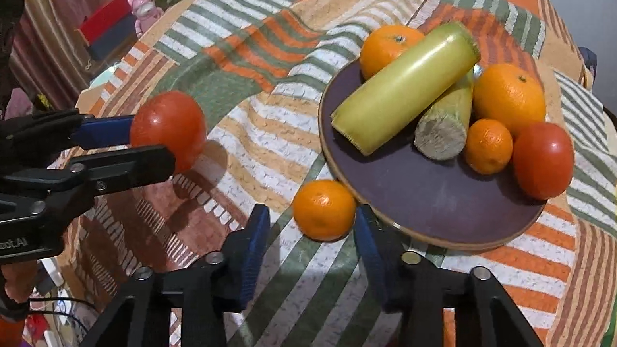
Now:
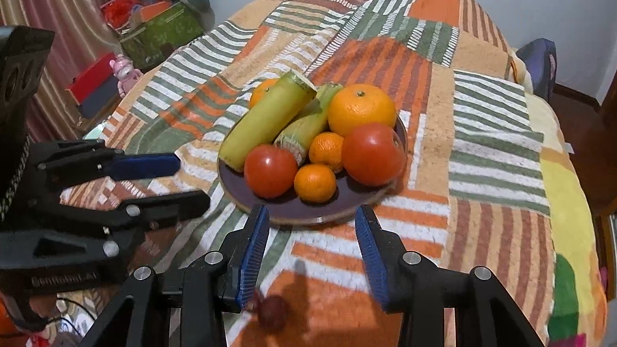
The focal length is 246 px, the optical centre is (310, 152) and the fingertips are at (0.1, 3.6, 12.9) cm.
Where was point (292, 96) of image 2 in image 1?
[462, 59]
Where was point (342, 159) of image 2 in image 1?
[512, 159]
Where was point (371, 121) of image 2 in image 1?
[535, 116]
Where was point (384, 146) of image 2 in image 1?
[566, 154]
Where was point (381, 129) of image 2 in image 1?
[560, 132]
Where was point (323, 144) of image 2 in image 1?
[493, 136]
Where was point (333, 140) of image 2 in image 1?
[502, 132]
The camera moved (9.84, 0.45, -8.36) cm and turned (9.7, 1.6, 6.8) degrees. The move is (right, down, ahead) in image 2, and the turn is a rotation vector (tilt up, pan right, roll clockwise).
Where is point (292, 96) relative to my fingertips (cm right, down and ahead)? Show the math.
Match in image 1: (462, 59)
Lens distortion: too large to triangulate
Depth by eye ~ 21.7 cm
Right of the camera = (x - centre x) * depth / focal length = (292 - 310) * 21.7 / 246 = -1.6 cm
Down from the camera = (y - centre y) * depth / focal length = (96 - 152) * 21.7 / 246 = -4.9 cm
Offset = (right, down, depth) - fingertips = (-1.6, -4.9, 21.7) - (0.1, 3.6, 12.9) = (-1.7, -8.5, 8.8) cm
If I closed now, would that point be between the fingertips? no
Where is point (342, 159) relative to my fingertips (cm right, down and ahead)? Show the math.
Match in image 1: (512, 159)
Lens distortion: too large to triangulate
Depth by eye ~ 19.4 cm
Right of the camera = (x - centre x) * depth / focal length = (342 - 310) * 19.4 / 246 = 2.5 cm
Down from the camera = (y - centre y) * depth / focal length = (159 - 152) * 19.4 / 246 = 0.6 cm
Offset = (right, down, depth) - fingertips = (2.5, 0.6, 19.4) - (0.1, 3.6, 12.9) = (2.4, -3.0, 6.5) cm
If I closed now, would that point be between the fingertips? no
